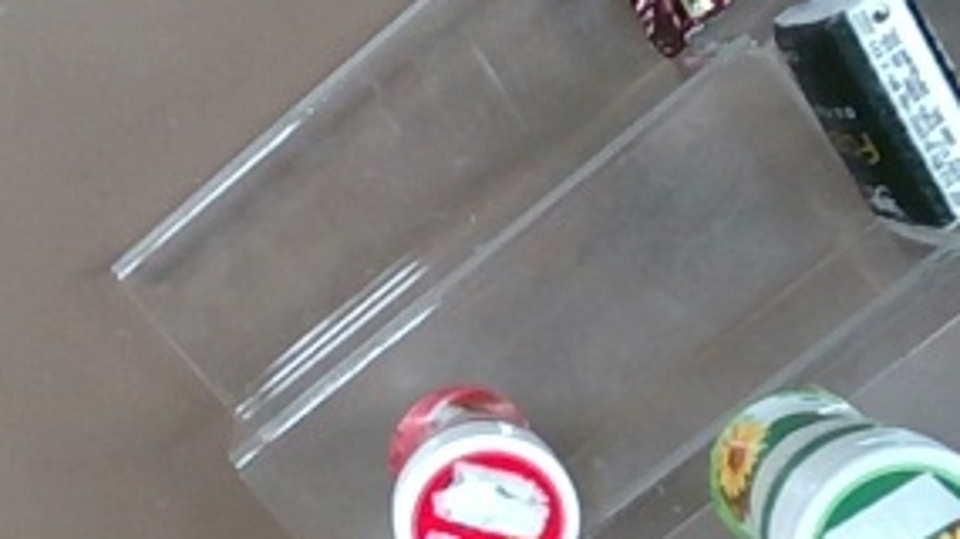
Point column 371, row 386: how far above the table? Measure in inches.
3.2in

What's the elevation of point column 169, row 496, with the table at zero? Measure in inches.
0.0in

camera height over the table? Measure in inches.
21.2in

